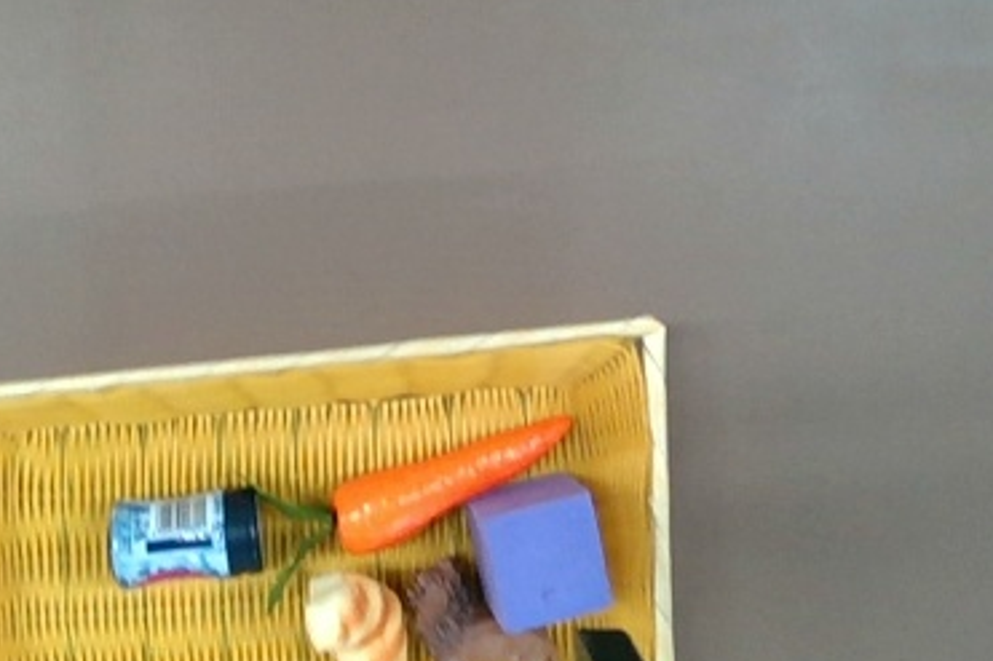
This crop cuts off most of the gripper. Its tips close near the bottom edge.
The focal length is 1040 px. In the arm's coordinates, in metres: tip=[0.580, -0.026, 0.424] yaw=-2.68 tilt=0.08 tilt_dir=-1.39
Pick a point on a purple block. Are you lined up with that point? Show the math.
Purple block: pixel (536, 525)
Going straight down, the gripper lands at: (305, 366)
Error right in the picture ≈ 0.117 m
Error up in the picture ≈ -0.084 m
Picture right, in the arm's axes = (cos(yaw), sin(yaw)) = (cos(-2.68), sin(-2.68)) = (-0.895, -0.445)
Picture up, in the arm's axes = (-sin(yaw), cos(yaw)) = (0.445, -0.895)
Move = error right * picture right + error up * picture up = 0.117 * (-0.895, -0.445) + (-0.084) * (0.445, -0.895) = (-0.142, 0.023) m
Target = tip + move = (0.580, -0.026) + (-0.142, 0.023) = (0.438, -0.003) m
Distance to move = sqrt((-0.142)^2 + 0.023^2) = 0.144 m
Lined up (within 0.02 m)? 0.144 >= 0.02, so no
